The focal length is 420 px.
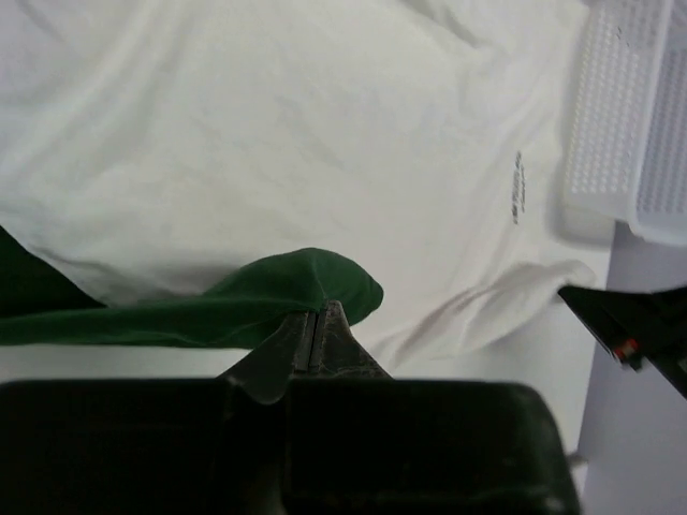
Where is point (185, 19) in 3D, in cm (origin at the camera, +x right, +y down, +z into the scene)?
(-10.3, -16.6, 28.7)

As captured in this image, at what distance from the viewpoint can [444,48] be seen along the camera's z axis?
0.424 meters

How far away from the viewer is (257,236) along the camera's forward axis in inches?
13.35

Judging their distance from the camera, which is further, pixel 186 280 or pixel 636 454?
pixel 636 454

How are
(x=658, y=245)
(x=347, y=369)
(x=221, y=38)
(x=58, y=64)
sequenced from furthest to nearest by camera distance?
(x=658, y=245)
(x=221, y=38)
(x=58, y=64)
(x=347, y=369)

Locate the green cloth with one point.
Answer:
(268,300)

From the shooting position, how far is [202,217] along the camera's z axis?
1.026 feet

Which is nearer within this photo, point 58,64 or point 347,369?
point 347,369

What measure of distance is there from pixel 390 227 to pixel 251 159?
0.510 feet

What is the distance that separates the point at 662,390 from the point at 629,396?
0.050 meters

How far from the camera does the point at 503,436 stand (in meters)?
0.031

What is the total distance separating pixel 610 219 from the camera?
0.682 meters

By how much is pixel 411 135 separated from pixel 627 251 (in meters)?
0.531

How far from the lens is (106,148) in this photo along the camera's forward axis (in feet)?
0.892

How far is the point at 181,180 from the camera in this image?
0.987 feet

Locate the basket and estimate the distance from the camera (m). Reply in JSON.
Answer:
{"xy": [633, 118], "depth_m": 0.505}

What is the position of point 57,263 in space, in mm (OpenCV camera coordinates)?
(-177, 1, 265)

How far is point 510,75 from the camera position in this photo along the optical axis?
48.8 cm

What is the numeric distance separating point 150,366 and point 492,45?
1.538 ft
